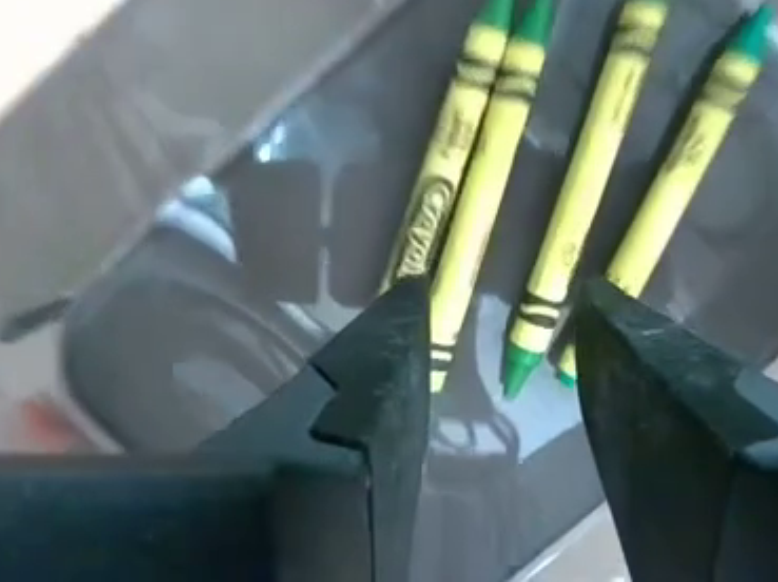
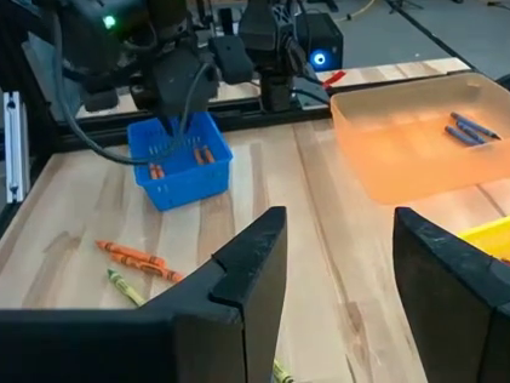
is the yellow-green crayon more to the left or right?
Left
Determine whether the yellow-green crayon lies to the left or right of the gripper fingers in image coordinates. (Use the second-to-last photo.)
Right
